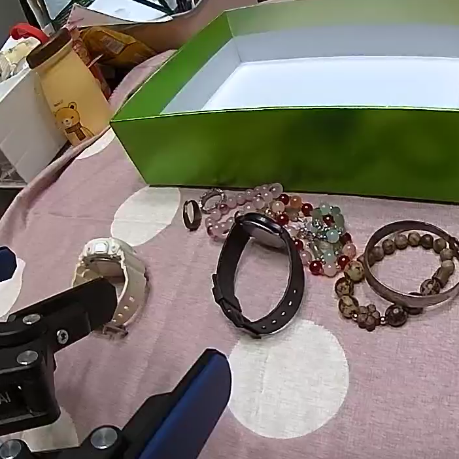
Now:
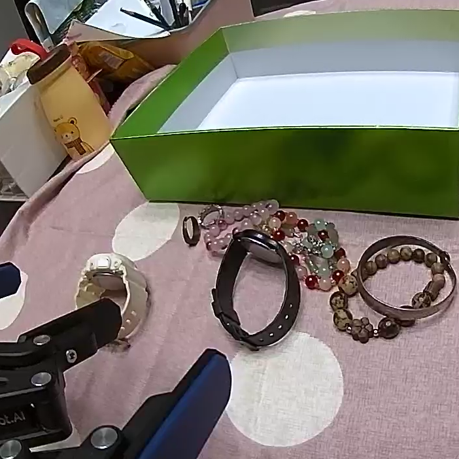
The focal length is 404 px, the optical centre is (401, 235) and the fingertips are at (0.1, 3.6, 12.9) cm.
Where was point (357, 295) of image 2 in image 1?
[363, 281]
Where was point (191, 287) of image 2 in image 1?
[192, 272]
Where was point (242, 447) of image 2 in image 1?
[242, 439]
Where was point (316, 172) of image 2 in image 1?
[322, 155]
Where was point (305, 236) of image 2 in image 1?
[310, 220]
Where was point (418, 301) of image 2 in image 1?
[427, 288]
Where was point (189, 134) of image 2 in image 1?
[192, 115]
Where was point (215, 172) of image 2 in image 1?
[217, 156]
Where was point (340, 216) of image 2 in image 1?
[346, 200]
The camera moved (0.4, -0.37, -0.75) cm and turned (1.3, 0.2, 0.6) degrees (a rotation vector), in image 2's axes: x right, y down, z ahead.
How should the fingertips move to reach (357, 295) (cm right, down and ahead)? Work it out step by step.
In image 1: (363, 281)
Lens distortion: small
Without the rotation = (363, 281) rotated by (-1.3, -0.2, -0.6) degrees = (362, 291)
Parallax in x = 362 - 357 = 5 px, too small to triangulate
Estimated depth ≈ 24.0 cm
Right of the camera = (x - centre x) * depth / focal length = (357 - 401) * 24.0 / 404 = -2.6 cm
Down from the camera = (y - centre y) * depth / focal length = (295 - 235) * 24.0 / 404 = 3.6 cm
From the fingertips = (right, down, depth) - fingertips = (-2.6, 3.6, 24.0) - (0.1, 3.6, 12.9) = (-2.7, 0.0, 11.1) cm
Would closing now pinch that exact spot? no
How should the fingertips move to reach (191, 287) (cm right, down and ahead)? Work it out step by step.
In image 1: (192, 272)
Lens distortion: too large to triangulate
Estimated depth ≈ 25.0 cm
Right of the camera ≈ -14.4 cm
Down from the camera ≈ 3.6 cm
From the fingertips = (right, down, depth) - fingertips = (-14.4, 3.6, 25.0) - (0.1, 3.6, 12.9) = (-14.5, 0.0, 12.1) cm
Would closing now pinch that exact spot? no
